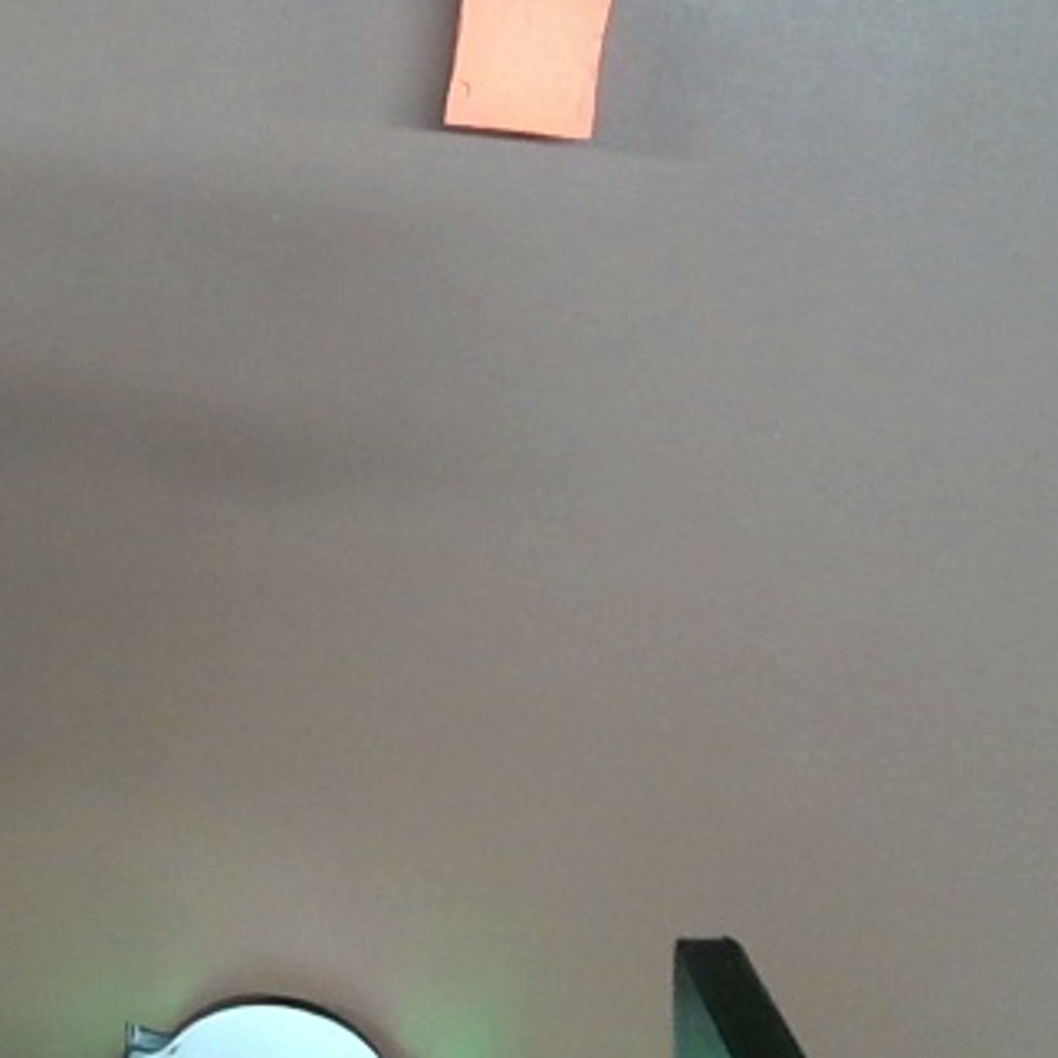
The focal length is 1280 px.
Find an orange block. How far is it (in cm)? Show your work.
Pixel: (527, 64)
Endpoints: (458, 40), (598, 58)
Span in pixels = sqrt((598 - 458)^2 + (58 - 40)^2) = 141 px
True span: about 5.9 cm
Distance = focal length * true span / span in pixels = 1280 * 5.9 / 141 = 53.6 cm
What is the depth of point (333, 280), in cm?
60.1
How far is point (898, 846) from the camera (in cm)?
68.0
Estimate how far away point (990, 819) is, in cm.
66.9
